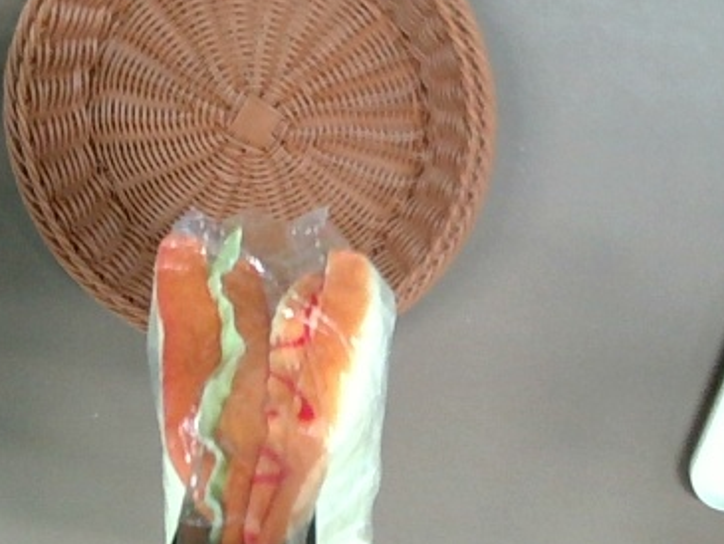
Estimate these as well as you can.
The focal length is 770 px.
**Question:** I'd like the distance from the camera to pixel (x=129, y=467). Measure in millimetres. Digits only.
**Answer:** 587

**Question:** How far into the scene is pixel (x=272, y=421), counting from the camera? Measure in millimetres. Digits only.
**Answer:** 140

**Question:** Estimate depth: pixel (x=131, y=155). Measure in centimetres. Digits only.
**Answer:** 49.5

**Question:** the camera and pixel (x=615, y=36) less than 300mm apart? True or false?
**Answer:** false

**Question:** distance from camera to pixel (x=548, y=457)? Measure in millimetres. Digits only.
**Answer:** 588

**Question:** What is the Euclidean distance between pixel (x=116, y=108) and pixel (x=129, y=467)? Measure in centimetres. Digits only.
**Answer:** 27.2

